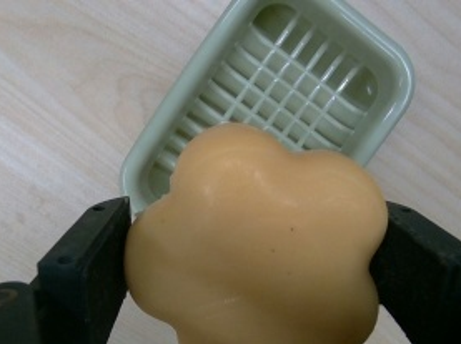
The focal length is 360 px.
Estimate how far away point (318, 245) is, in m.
0.077
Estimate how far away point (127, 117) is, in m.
0.182
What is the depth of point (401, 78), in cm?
15.3
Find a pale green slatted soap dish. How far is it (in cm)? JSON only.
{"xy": [297, 70], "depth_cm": 16.8}
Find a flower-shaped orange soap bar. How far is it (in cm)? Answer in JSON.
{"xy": [252, 245], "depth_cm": 7.7}
